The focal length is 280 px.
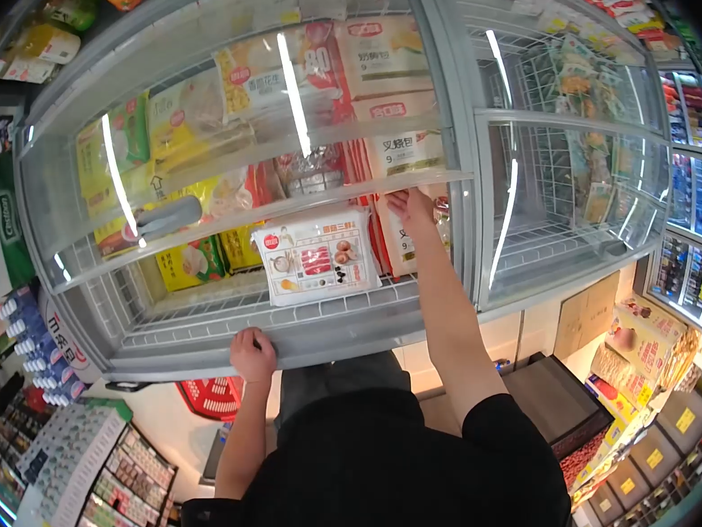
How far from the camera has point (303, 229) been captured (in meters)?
0.56

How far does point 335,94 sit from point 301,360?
565mm

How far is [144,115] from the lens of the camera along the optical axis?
19.00 inches

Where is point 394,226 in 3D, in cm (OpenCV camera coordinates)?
(9.8, -8.4, 61.8)

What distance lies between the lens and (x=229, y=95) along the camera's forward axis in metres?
0.46

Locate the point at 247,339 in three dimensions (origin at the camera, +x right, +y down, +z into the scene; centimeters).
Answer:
(-20.1, 14.7, 49.7)

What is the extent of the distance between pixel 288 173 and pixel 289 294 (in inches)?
19.87

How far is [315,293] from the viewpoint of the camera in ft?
1.94

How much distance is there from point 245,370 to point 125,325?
535 millimetres

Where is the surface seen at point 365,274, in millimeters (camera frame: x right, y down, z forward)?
(31, 25, 594)

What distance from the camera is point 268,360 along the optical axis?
19.25 inches

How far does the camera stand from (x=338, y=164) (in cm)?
92.5

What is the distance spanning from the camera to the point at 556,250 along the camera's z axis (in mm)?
579

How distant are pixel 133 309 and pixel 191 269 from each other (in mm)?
268

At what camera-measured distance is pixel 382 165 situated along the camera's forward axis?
1.779 ft

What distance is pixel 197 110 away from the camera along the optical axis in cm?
49.4

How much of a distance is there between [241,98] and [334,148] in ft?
1.47

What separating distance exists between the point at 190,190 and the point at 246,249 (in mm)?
423
